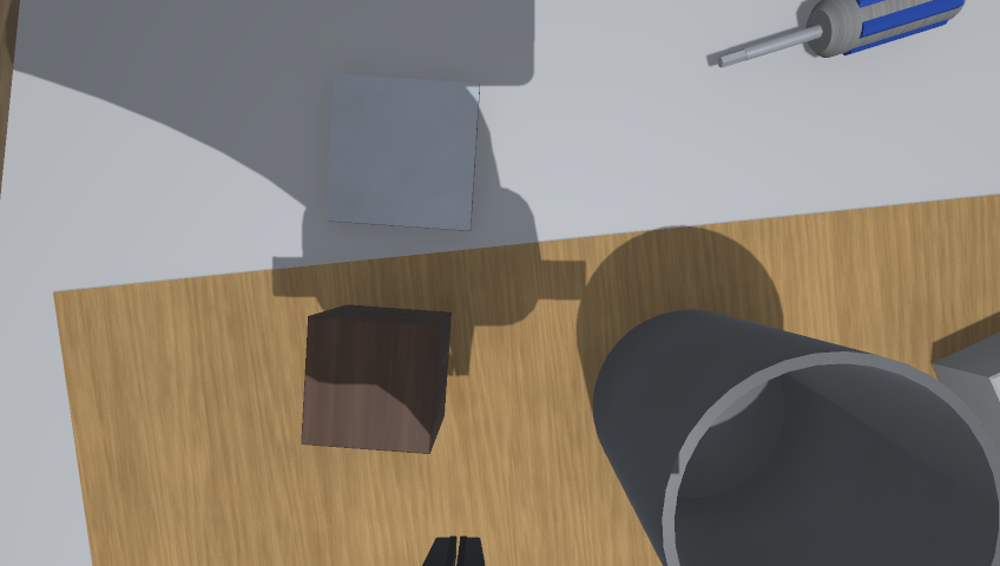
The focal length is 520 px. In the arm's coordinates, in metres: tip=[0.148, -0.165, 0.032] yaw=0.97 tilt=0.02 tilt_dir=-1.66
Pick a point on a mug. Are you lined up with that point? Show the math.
Mug: pixel (791, 451)
Where the gripper would land: (476, 433)
Gap right in the image: about 0.131 m
Gap up in the image: about -0.001 m
Image right, in the arm's axes = (cos(yaw), sin(yaw)) = (cos(0.97), sin(0.97)) = (0.565, 0.825)
Image up, in the arm's axes = (-sin(yaw), cos(yaw)) = (-0.825, 0.565)
Move = gap right * image right + gap up * image up = 0.131 * (0.565, 0.825) + (-0.001) * (-0.825, 0.565) = (0.075, 0.108) m
Goal = tip + move = (0.148, -0.165) + (0.075, 0.108) = (0.223, -0.057) m
Length of the move = sqrt(0.075^2 + 0.108^2) = 0.131 m
Lined up (within 0.02 m)? 0.131 >= 0.02, so no
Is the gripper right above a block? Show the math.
Block: pixel (375, 377)
Where the gripper would land: (476, 433)
Gap right in the image: about -0.034 m
Gap up in the image: about 0.036 m
Image right, in the arm's axes = (cos(yaw), sin(yaw)) = (cos(0.97), sin(0.97)) = (0.565, 0.825)
Image up, in the arm's axes = (-sin(yaw), cos(yaw)) = (-0.825, 0.565)
Move = gap right * image right + gap up * image up = -0.034 * (0.565, 0.825) + 0.036 * (-0.825, 0.565) = (-0.049, -0.008) m
Goal = tip + move = (0.148, -0.165) + (-0.049, -0.008) = (0.099, -0.173) m
Length of the move = sqrt((-0.049)^2 + (-0.008)^2) = 0.050 m
Lined up (within 0.02 m)? 0.050 >= 0.02, so no
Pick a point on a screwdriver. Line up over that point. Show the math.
Screwdriver: pixel (855, 26)
Where the gripper would land: (476, 433)
Gap right in the image: about 0.147 m
Gap up in the image: about 0.170 m
Image right, in the arm's axes = (cos(yaw), sin(yaw)) = (cos(0.97), sin(0.97)) = (0.565, 0.825)
Image up, in the arm's axes = (-sin(yaw), cos(yaw)) = (-0.825, 0.565)
Move = gap right * image right + gap up * image up = 0.147 * (0.565, 0.825) + 0.170 * (-0.825, 0.565) = (-0.057, 0.217) m
Goal = tip + move = (0.148, -0.165) + (-0.057, 0.217) = (0.091, 0.052) m
Length of the move = sqrt((-0.057)^2 + 0.217^2) = 0.224 m
Lined up already (within 0.02 m)? 0.224 >= 0.02, so no
